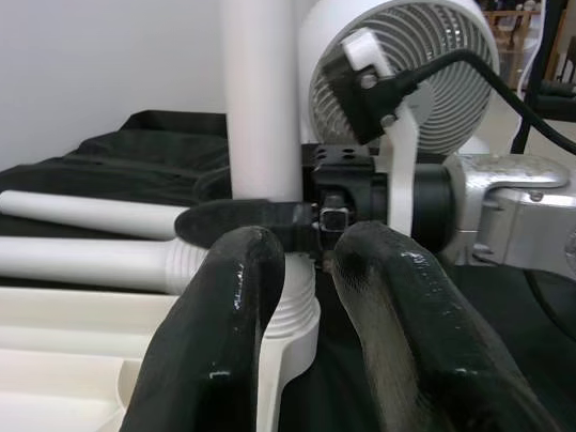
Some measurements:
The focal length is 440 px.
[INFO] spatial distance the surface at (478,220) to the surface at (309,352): 11.9 centimetres
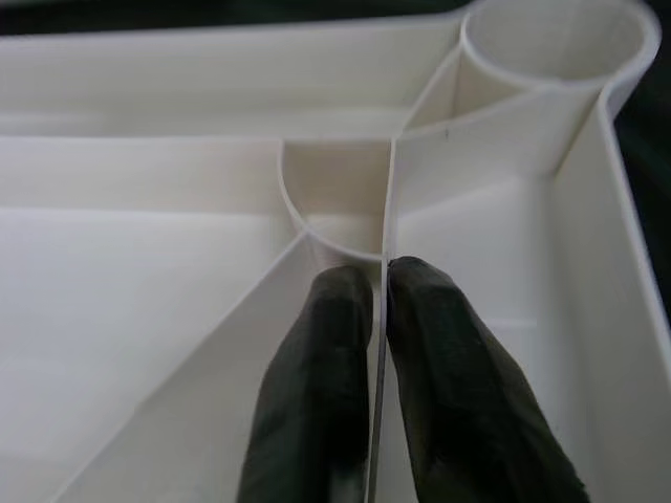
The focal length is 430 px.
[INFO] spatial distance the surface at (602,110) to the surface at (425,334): 9.2 centimetres
